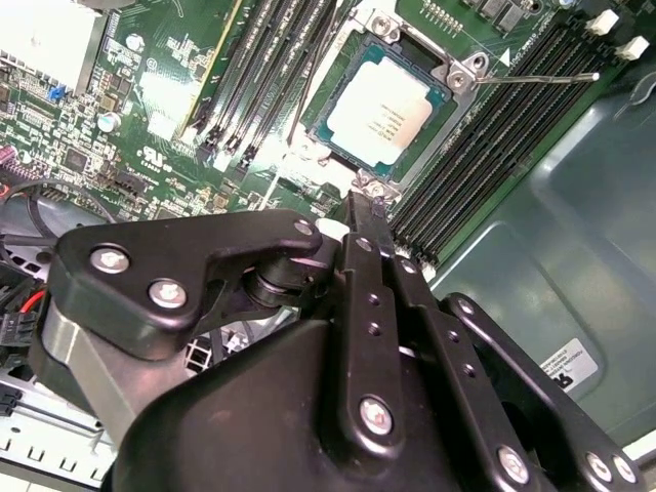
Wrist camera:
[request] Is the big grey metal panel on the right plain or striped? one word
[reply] Plain
[request] Which of the point at (182, 208) and the spot at (385, 110) is at the front, depth-wise?
[reply] spot at (385, 110)
[request] Tell me by how much the point at (514, 248) is farther from the camera than the point at (339, 360). Use centimetres. Number only.
[reply] 14.0
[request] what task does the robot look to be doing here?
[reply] It seems to be working on the processor socket of a computer motherboard.
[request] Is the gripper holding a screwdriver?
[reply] No, no screwdriver
[request] What is the depth value of the thin metal lever at (537, 78) in centimetres? Number only.
[reply] 19.5
